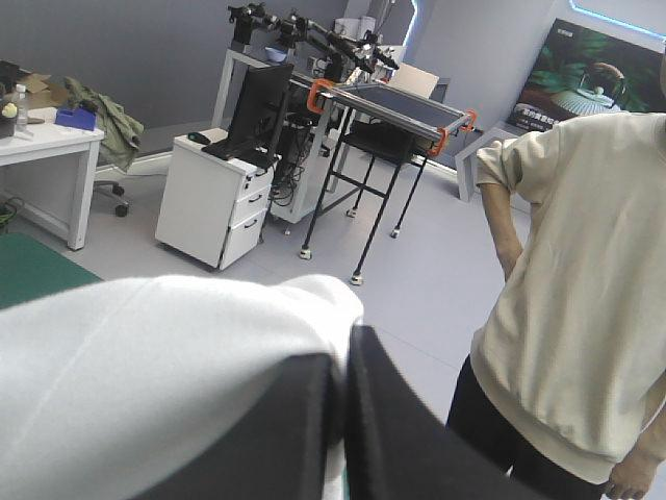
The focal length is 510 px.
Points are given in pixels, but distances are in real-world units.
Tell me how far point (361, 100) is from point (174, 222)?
116.8 cm

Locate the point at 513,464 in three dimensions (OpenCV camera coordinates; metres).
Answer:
(0.365, 0.480, 1.044)

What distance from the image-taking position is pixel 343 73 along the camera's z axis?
304.3 cm

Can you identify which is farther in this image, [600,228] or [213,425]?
[600,228]

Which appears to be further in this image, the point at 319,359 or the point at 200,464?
the point at 319,359

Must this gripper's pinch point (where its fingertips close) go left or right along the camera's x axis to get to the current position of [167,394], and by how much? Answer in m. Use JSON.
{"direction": "left", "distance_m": 0.033}

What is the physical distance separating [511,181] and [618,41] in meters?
4.65

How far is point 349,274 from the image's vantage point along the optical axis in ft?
10.21

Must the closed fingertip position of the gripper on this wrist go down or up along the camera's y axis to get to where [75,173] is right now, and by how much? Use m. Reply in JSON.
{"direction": "up", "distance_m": 0.268}

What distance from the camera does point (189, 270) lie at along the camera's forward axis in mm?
2604

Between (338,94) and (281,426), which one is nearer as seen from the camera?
(281,426)

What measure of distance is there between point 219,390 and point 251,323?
0.046ft

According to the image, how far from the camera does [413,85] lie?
5063 millimetres

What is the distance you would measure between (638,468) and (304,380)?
1065 mm

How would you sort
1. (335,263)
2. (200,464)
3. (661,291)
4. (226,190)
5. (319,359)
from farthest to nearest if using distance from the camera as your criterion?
(335,263), (226,190), (661,291), (319,359), (200,464)

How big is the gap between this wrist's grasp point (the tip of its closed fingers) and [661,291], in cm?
90.7

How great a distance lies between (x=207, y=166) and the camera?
2392 millimetres

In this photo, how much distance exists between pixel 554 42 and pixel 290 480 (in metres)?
5.74

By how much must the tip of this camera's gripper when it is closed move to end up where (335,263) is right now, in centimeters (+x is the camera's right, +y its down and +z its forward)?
(2.1, 20.1, 307.1)

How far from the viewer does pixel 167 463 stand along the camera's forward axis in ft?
0.33

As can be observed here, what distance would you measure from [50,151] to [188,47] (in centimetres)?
193.9

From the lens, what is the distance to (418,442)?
0.240 ft

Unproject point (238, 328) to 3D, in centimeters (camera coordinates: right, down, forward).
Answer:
(-1.9, 2.1, 10.6)

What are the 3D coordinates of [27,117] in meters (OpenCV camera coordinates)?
(-1.201, -0.427, 2.049)

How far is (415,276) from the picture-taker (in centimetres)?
340.9

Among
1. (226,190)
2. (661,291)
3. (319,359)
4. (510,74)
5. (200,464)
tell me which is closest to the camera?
(200,464)

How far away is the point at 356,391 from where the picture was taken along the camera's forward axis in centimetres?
8.9
